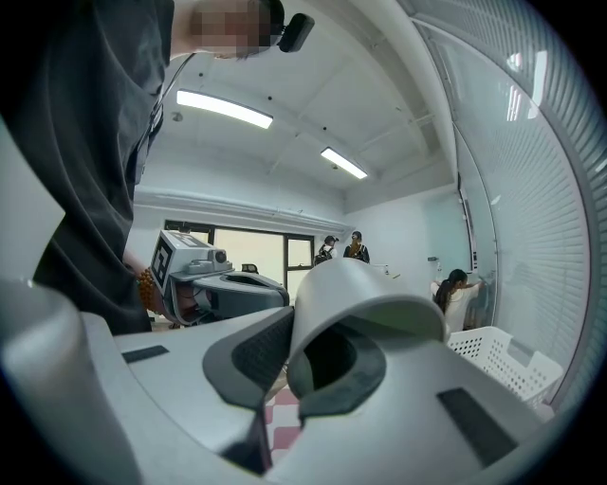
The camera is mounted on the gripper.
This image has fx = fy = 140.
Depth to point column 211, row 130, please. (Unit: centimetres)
214.3 centimetres
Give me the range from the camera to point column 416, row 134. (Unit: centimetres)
209.0 centimetres
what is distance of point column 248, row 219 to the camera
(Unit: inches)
116.2 inches
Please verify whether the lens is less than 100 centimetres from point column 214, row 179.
no
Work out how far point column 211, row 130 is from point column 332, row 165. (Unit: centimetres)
283.1 centimetres
